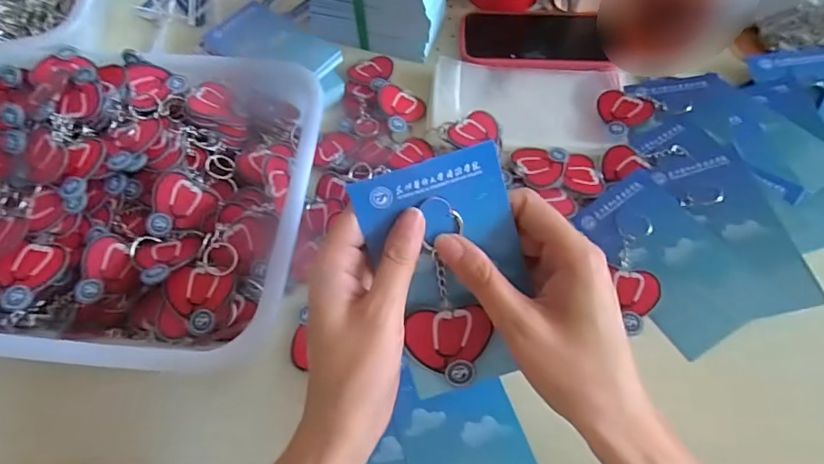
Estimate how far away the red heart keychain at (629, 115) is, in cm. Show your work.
Opposite edges: (596, 110), (655, 110)
Real size ~ 5.7 cm
Size in pixels = 655 - 596 = 59 px
Focal length ~ 480 px
Depth = focal length * real size / size in pixels = 480 * 5.7 / 59 = 46.4 cm
